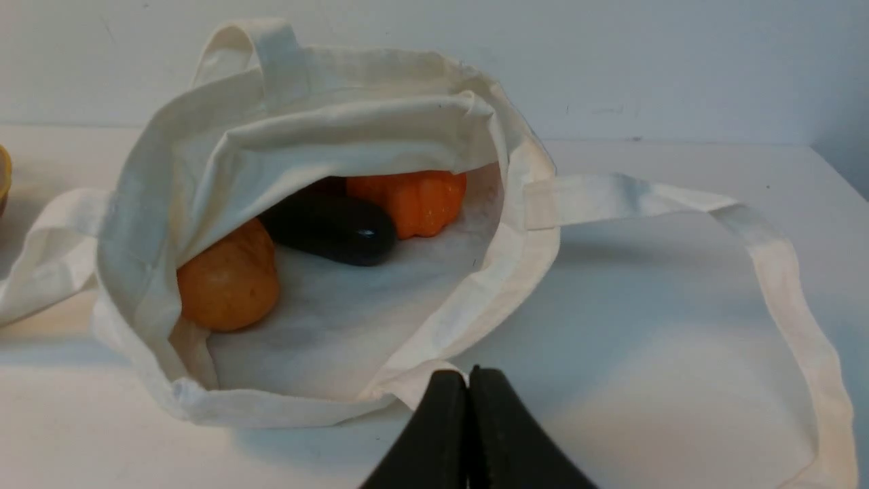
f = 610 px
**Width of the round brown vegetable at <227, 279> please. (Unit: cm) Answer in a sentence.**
For the round brown vegetable at <227, 279>, the width is 5.8 cm.

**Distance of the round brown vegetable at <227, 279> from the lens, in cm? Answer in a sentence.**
Along the camera's viewing axis, the round brown vegetable at <227, 279> is 32.3 cm out.

